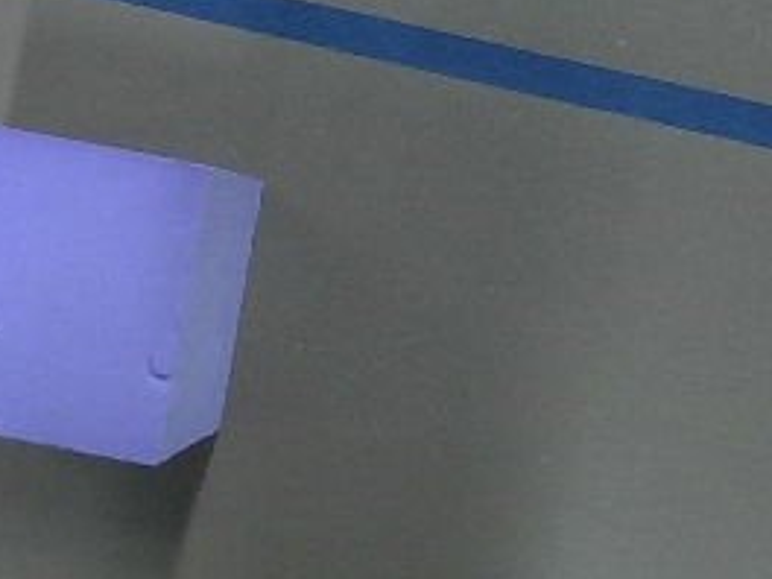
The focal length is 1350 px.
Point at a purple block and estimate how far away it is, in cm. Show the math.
Location: (65, 276)
Edge pixels: (35, 440), (93, 144)
Size in the image = √((93 − 35)² + (440 − 144)²) = 302 px
Actual size ≈ 5.9 cm
Distance = focal length × actual size ÷ size in the image = 1350 × 5.9 ÷ 302 = 26.4 cm
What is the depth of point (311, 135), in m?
0.32
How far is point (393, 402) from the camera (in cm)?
32.1
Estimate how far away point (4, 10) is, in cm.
33.1
